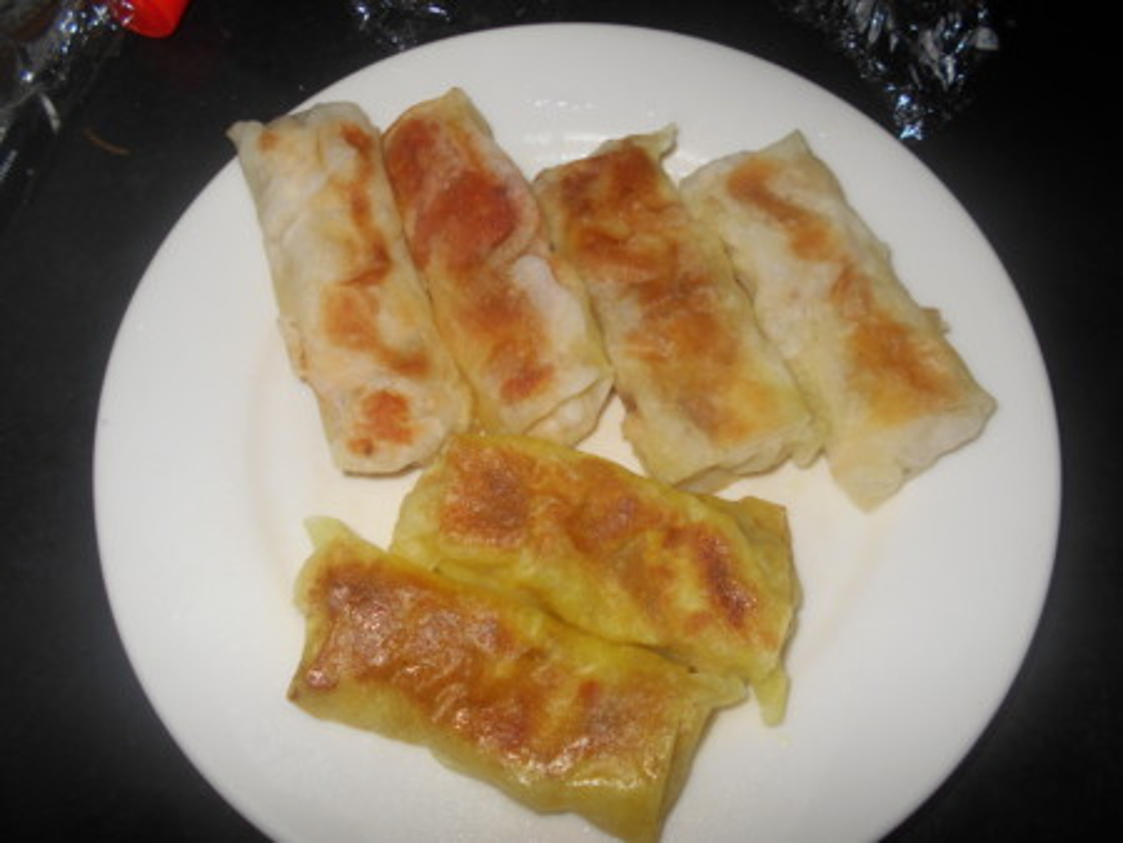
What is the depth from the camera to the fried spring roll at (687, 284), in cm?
25.1
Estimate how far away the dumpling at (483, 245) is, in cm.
25.1
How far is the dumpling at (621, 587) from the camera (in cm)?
23.2
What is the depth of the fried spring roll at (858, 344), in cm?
24.9
